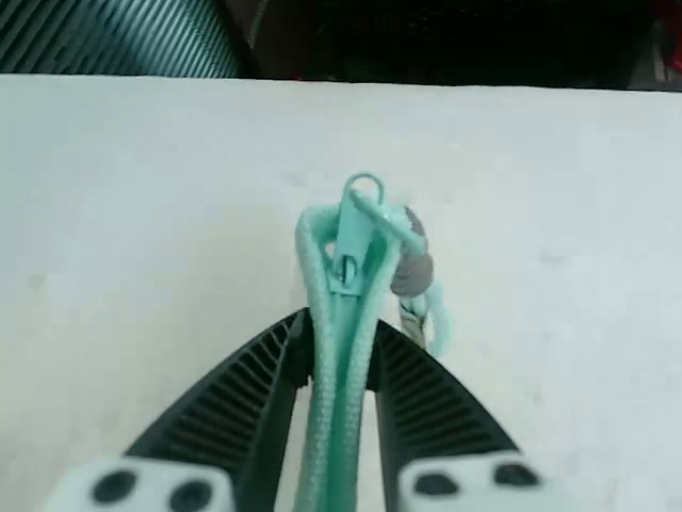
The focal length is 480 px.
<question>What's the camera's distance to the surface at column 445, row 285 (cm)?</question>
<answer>about 31.6 cm</answer>
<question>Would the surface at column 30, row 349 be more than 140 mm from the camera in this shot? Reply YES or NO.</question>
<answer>YES</answer>
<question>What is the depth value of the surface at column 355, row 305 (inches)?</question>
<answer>about 5.4 in</answer>
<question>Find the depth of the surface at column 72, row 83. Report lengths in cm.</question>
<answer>about 46.5 cm</answer>
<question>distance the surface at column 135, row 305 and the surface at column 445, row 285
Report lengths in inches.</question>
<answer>about 8.8 in</answer>
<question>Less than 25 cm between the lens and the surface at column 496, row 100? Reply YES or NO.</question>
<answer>NO</answer>
